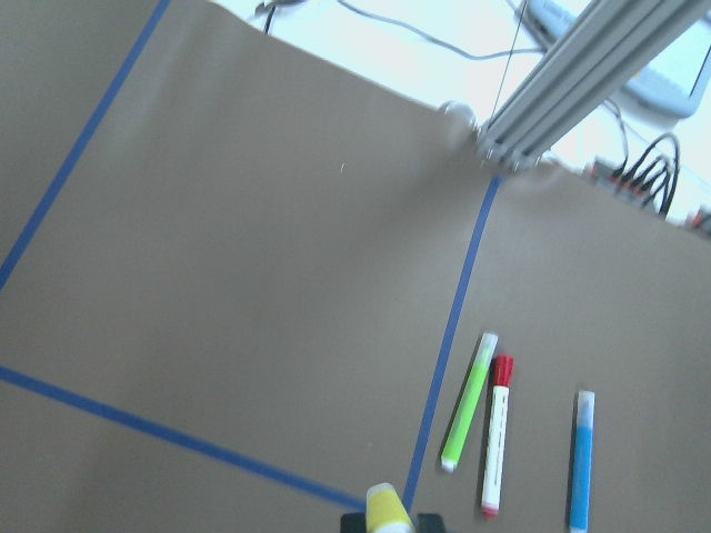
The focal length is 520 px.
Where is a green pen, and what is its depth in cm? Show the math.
Pixel: (456, 441)
Endpoints: (446, 470), (491, 332)
Size in pixels = sqrt((491 - 446)^2 + (470 - 332)^2) = 145 px
Physical size ≈ 14.1 cm
Depth = focal length * physical size / size in pixels = 520 * 14.1 / 145 = 50.6 cm
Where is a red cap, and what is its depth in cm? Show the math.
Pixel: (504, 361)
Endpoints: (504, 355), (504, 385)
Size in pixels = 385 - 355 = 30 px
Physical size ≈ 2.9 cm
Depth = focal length * physical size / size in pixels = 520 * 2.9 / 30 = 50.3 cm
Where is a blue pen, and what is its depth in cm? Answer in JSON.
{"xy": [586, 399], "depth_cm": 52.3}
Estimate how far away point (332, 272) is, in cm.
50.7
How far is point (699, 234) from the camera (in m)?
0.62
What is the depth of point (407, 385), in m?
0.49
